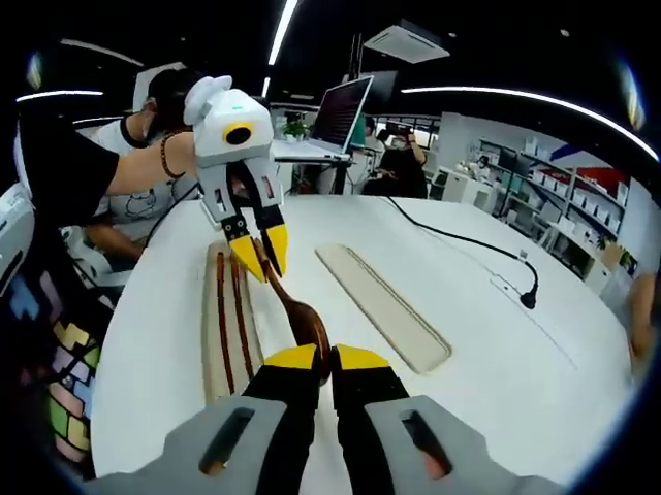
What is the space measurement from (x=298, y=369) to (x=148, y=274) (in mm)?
268

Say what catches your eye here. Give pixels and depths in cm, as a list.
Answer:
- open laptop (342, 111): 55.2 cm

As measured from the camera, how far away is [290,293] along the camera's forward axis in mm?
242

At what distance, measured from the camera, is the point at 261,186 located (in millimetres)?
206

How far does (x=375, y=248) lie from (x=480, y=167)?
13.805ft

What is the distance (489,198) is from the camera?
113.02 inches

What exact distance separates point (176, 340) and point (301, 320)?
0.424 feet

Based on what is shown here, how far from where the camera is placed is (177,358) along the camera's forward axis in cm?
13.8

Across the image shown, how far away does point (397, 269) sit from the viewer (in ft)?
1.025

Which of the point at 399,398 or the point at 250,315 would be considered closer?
the point at 399,398

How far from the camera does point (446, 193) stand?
2811 millimetres

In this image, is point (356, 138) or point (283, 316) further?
point (356, 138)

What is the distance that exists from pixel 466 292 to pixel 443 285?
0.041m

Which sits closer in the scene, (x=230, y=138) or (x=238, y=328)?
(x=230, y=138)

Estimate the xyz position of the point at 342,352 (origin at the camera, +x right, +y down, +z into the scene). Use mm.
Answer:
(7, 52, 99)

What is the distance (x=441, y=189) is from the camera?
294.8 centimetres

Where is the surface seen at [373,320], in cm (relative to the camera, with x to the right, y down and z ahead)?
(4.8, 7.8, 22.1)

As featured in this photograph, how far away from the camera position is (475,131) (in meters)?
3.729
